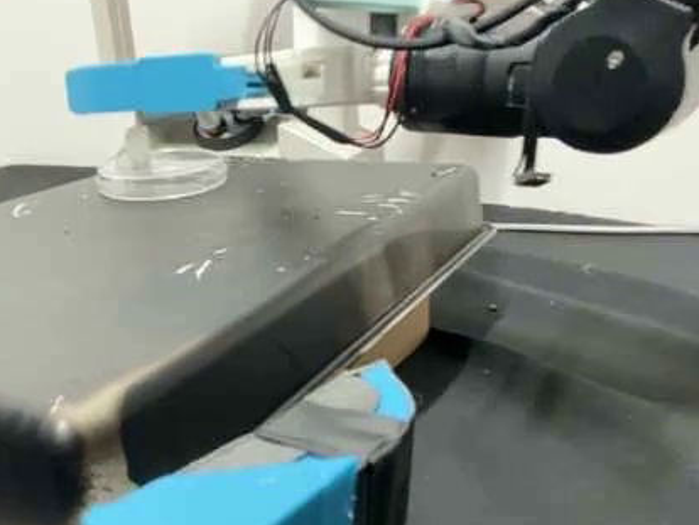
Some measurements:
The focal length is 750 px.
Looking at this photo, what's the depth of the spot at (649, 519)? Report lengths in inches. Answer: Depth: 13.1in.
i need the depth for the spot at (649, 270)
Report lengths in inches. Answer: Looks like 23.5in.
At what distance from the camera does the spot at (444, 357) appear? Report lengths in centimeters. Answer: 47.9cm or so.
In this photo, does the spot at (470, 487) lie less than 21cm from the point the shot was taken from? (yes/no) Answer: No.
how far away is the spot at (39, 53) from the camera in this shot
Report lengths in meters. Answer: Approximately 1.097m.
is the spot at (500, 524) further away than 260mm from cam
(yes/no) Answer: Yes.
